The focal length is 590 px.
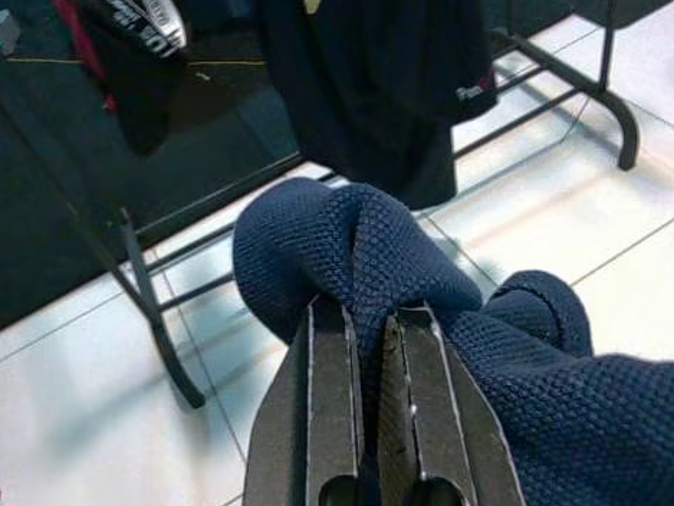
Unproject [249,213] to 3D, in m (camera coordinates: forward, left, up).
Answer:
(0.121, 0.018, 0.008)

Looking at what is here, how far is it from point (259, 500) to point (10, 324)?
138.8 cm

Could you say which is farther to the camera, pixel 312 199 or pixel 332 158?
pixel 332 158

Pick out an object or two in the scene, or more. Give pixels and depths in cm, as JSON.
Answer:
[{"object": "cloth", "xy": [576, 440], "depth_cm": 8.4}]

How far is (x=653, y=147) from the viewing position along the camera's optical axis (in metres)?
1.201

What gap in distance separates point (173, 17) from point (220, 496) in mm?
729

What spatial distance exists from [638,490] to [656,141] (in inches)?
51.80

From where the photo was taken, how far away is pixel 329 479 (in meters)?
0.066

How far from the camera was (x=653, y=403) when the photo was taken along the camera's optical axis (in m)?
0.080

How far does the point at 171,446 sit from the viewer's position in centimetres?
101.6

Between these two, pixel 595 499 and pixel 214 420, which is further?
pixel 214 420

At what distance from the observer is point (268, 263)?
0.112 meters

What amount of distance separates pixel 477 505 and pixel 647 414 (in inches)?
1.21

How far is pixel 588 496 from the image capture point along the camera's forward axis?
0.085m

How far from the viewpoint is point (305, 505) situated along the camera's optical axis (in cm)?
6.6

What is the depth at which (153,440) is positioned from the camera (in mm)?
1028

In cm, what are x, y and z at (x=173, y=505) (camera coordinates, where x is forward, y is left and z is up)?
(95.8, 26.4, -40.7)
